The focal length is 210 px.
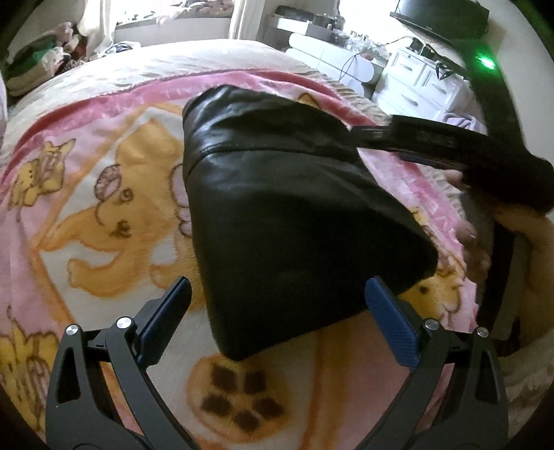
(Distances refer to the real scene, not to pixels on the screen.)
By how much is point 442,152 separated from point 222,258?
14.7cm

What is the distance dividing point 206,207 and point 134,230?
4.90 inches

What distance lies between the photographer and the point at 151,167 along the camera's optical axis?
0.862 feet

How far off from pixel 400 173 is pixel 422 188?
6.6 cm

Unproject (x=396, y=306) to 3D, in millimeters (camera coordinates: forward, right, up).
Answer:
(78, 53, -38)

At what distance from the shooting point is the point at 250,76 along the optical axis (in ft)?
1.708

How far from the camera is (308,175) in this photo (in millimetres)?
170

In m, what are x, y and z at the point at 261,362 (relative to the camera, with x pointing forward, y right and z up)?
(0.156, -0.013, -0.123)

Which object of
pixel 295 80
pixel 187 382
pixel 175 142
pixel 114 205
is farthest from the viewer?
pixel 295 80

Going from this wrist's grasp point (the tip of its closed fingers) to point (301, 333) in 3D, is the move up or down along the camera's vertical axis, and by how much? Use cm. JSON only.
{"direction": "down", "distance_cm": 3.7}

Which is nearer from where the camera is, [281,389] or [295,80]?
[281,389]

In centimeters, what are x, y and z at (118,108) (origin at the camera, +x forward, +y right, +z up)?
(34.9, -37.4, 26.8)

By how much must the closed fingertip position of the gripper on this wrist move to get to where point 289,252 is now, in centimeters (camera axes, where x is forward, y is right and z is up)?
(0.2, 0.8, 1.5)

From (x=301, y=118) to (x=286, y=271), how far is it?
180 millimetres

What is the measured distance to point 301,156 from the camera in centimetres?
19.2

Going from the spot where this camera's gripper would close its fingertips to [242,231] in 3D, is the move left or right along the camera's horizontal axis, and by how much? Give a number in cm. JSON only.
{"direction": "left", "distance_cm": 2.2}

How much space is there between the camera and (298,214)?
0.145 metres

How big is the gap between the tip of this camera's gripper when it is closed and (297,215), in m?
0.043

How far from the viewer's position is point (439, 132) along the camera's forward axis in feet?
0.278

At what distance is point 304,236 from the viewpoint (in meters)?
0.139

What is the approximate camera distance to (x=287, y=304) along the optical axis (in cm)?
11.9

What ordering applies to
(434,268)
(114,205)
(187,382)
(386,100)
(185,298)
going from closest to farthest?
(185,298), (187,382), (434,268), (114,205), (386,100)

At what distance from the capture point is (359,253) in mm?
142

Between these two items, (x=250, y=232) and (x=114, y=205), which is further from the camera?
(x=114, y=205)

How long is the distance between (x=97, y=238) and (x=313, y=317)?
24.3 cm

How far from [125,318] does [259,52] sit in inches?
47.55
